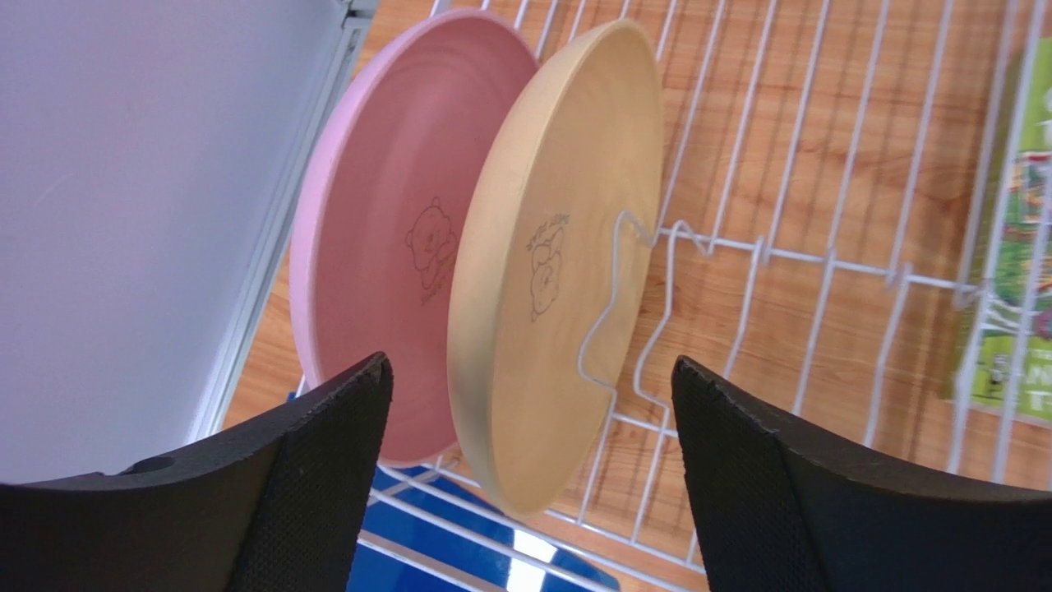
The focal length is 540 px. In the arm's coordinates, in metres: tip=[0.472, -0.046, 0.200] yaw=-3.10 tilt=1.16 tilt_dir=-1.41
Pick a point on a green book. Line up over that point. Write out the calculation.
Green book: at (1013, 249)
Where the gripper would land: (602, 407)
Error right in the picture: about 0.204 m
Error up in the picture: about 0.076 m
Picture right, in the arm's axes = (cos(yaw), sin(yaw)) = (cos(-3.10), sin(-3.10)) = (-0.999, -0.042)
Picture up, in the arm's axes = (-sin(yaw), cos(yaw)) = (0.042, -0.999)
Move = error right * picture right + error up * picture up = 0.204 * (-0.999, -0.042) + 0.076 * (0.042, -0.999) = (-0.201, -0.084) m
New position = tip + move = (0.472, -0.046) + (-0.201, -0.084) = (0.271, -0.130) m
Distance to move = sqrt((-0.201)^2 + (-0.084)^2) = 0.218 m
Already lined up (within 0.02 m)? 0.218 >= 0.02, so no
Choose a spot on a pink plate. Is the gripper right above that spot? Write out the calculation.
Pink plate: at (422, 109)
Where the gripper would land: (602, 407)
Error right in the picture: about -0.055 m
Error up in the picture: about 0.110 m
Picture right, in the arm's axes = (cos(yaw), sin(yaw)) = (cos(-3.10), sin(-3.10)) = (-0.999, -0.042)
Picture up, in the arm's axes = (-sin(yaw), cos(yaw)) = (0.042, -0.999)
Move = error right * picture right + error up * picture up = -0.055 * (-0.999, -0.042) + 0.110 * (0.042, -0.999) = (0.060, -0.108) m
New position = tip + move = (0.472, -0.046) + (0.060, -0.108) = (0.532, -0.154) m
Distance to move = sqrt(0.060^2 + (-0.108)^2) = 0.124 m
Lined up (within 0.02 m)? 0.124 >= 0.02, so no
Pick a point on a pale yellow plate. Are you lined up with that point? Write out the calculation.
Pale yellow plate: at (571, 169)
Where the gripper would land: (602, 407)
Error right in the picture: about 0.001 m
Error up in the picture: about 0.091 m
Picture right, in the arm's axes = (cos(yaw), sin(yaw)) = (cos(-3.10), sin(-3.10)) = (-0.999, -0.042)
Picture up, in the arm's axes = (-sin(yaw), cos(yaw)) = (0.042, -0.999)
Move = error right * picture right + error up * picture up = 0.001 * (-0.999, -0.042) + 0.091 * (0.042, -0.999) = (0.003, -0.091) m
New position = tip + move = (0.472, -0.046) + (0.003, -0.091) = (0.475, -0.137) m
Distance to move = sqrt(0.003^2 + (-0.091)^2) = 0.091 m
Lined up (within 0.02 m)? 0.091 >= 0.02, so no
